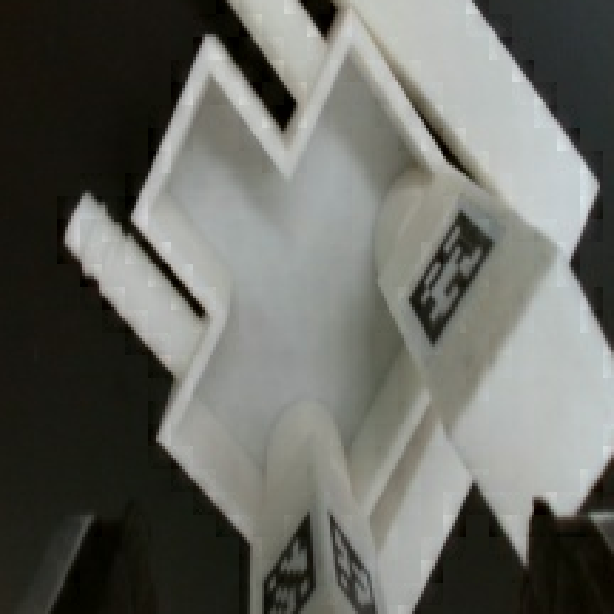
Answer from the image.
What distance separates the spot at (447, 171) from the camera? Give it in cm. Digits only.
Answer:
14.3
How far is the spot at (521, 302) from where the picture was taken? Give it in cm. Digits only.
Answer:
9.2
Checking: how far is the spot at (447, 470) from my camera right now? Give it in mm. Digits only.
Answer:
168
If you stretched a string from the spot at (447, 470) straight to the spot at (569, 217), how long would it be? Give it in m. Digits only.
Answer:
0.066
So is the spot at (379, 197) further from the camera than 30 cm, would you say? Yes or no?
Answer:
No.
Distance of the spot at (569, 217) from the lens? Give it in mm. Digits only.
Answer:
156
